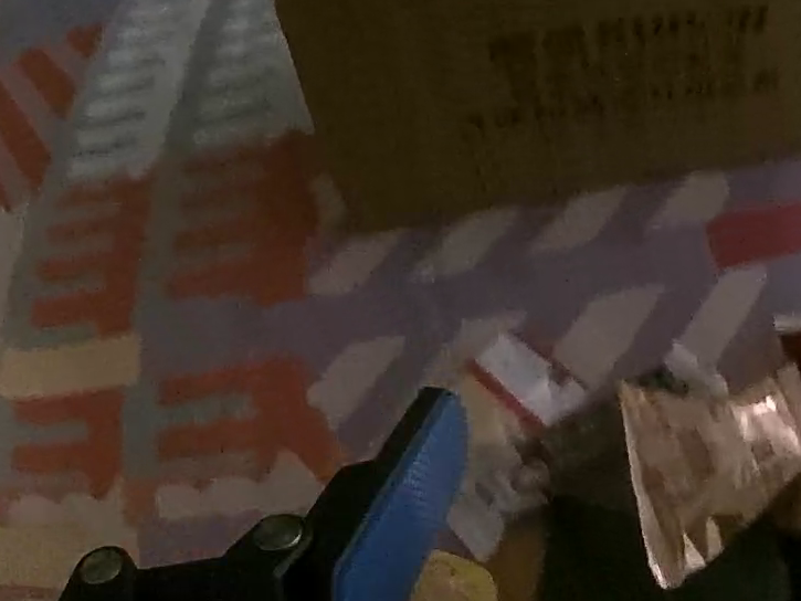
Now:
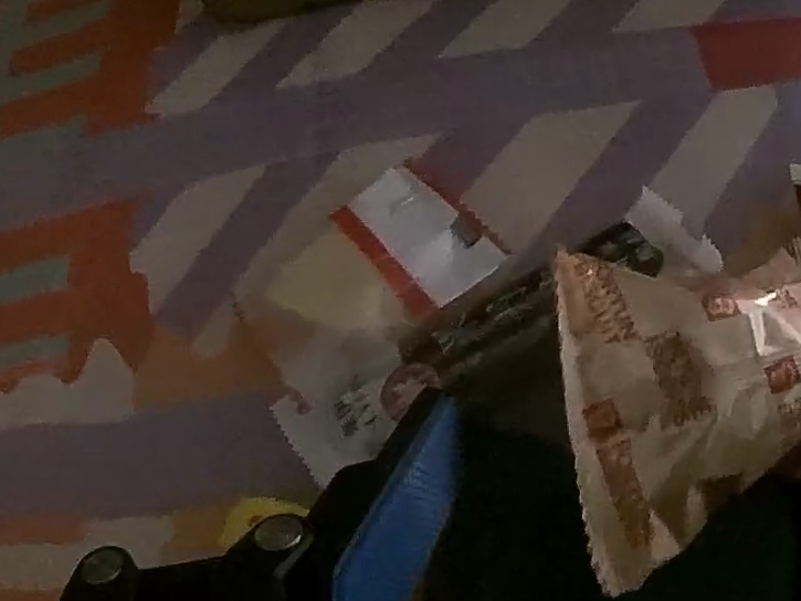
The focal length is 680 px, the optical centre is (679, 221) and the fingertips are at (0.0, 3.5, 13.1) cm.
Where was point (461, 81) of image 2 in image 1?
[542, 273]
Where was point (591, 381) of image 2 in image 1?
[644, 458]
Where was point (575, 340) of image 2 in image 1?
[633, 435]
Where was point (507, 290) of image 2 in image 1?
[589, 412]
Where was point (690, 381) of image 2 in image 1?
[703, 456]
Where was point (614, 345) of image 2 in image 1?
[657, 436]
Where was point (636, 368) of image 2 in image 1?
[671, 449]
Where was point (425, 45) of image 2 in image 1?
[515, 248]
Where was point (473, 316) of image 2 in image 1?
[568, 429]
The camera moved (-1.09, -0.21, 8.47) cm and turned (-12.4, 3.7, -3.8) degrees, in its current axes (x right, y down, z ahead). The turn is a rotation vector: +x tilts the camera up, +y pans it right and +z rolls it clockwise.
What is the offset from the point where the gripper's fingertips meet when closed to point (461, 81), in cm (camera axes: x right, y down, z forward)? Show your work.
In image 1: (542, 273)
Lens distortion: too large to triangulate
Depth ≈ 18.4 cm
Right of the camera ≈ -6.2 cm
Down from the camera ≈ -4.0 cm
From the fingertips = (right, down, depth) - fingertips = (-6.2, -4.0, 18.4) - (0.0, 3.5, 13.1) = (-6.2, -7.5, 5.3) cm
Would closing now pinch that exact spot? no
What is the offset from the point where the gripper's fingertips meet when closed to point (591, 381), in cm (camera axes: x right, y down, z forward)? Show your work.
In image 1: (644, 458)
Lens distortion: too large to triangulate
Depth ≈ 11.9 cm
Right of the camera = (x - centre x) * depth / focal length = (591 - 679) * 11.9 / 680 = -1.5 cm
Down from the camera = (y - centre y) * depth / focal length = (381 - 221) * 11.9 / 680 = 2.8 cm
From the fingertips = (right, down, depth) - fingertips = (-1.5, 2.8, 11.9) - (0.0, 3.5, 13.1) = (-1.5, -0.7, -1.2) cm
Would closing now pinch that exact spot? yes
